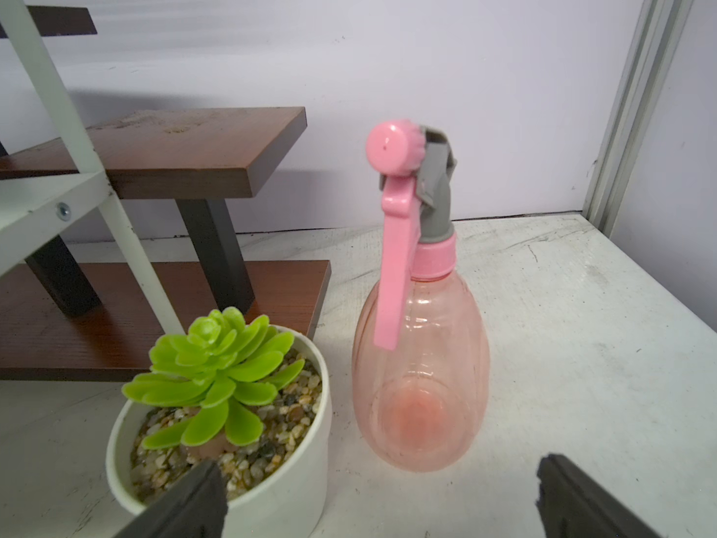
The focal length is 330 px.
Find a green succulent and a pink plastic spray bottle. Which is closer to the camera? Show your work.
Green succulent: at (213, 368), depth ≈ 12.9 cm
Pink plastic spray bottle: at (421, 345), depth ≈ 16.0 cm
Compare the depths: 12.9 < 16.0
Answer: green succulent
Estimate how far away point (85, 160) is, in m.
0.160
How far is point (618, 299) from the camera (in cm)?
32.5
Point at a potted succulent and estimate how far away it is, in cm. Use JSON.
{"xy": [252, 386], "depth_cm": 13.6}
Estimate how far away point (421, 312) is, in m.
0.156
